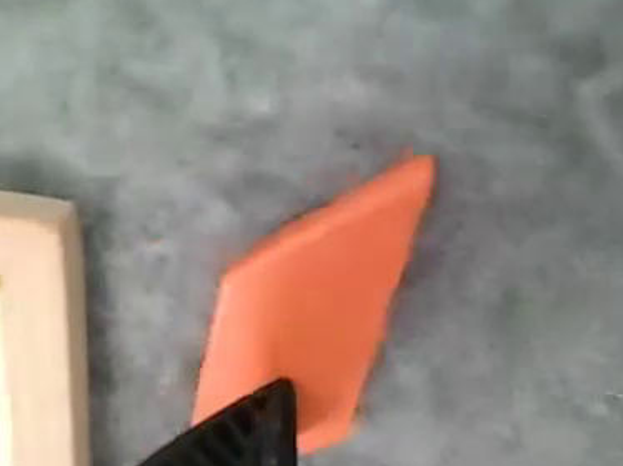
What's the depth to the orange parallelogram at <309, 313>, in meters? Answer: Approximately 0.113 m.
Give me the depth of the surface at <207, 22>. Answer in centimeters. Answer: The surface at <207, 22> sits about 10.7 cm away.
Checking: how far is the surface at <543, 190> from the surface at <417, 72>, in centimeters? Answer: Around 2.6 cm, point to point.
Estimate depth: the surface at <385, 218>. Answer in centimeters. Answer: It's roughly 10.9 cm from the lens.
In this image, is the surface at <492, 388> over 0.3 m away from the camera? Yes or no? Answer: No
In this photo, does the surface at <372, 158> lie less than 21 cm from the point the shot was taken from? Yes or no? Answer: Yes
